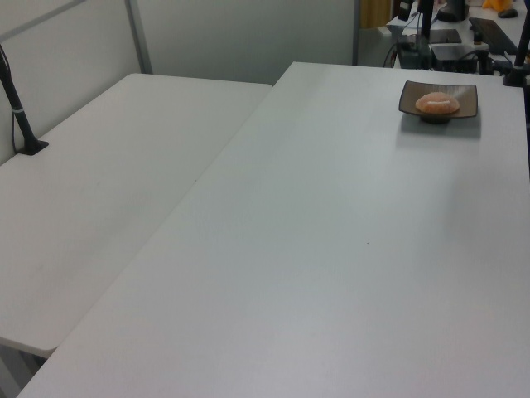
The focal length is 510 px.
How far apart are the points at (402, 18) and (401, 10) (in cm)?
1.9
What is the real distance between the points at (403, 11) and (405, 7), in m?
0.009
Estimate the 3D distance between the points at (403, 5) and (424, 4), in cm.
9.8
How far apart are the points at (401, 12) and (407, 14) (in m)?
0.01
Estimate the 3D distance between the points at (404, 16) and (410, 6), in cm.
2.3
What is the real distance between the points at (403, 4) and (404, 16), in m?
0.02
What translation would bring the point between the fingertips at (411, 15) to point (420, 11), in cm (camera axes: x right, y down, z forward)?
2.6, -1.9, 2.7
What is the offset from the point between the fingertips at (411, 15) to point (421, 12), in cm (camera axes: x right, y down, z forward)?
3.0, -1.7, 2.6
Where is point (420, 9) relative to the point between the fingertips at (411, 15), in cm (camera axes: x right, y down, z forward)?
2.6, -2.2, 2.6
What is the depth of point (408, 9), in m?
1.04
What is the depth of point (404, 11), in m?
1.04
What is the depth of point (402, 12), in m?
1.05
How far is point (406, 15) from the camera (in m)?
1.05
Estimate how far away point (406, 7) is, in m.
1.04
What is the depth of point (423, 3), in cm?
111.2
